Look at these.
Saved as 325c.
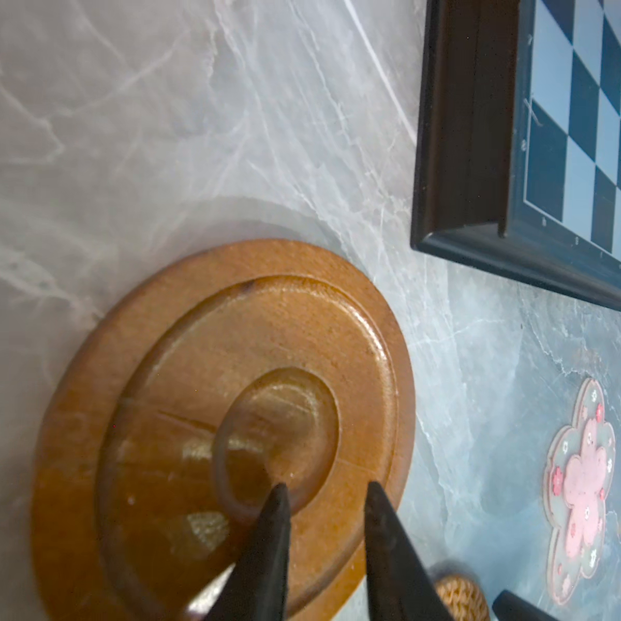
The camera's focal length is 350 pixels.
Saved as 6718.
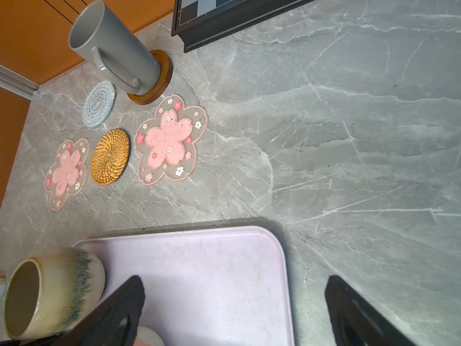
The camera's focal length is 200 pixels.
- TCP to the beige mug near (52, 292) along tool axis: 9 centimetres
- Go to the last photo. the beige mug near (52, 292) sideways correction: 22 centimetres to the left
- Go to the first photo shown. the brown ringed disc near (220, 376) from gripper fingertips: 4 centimetres
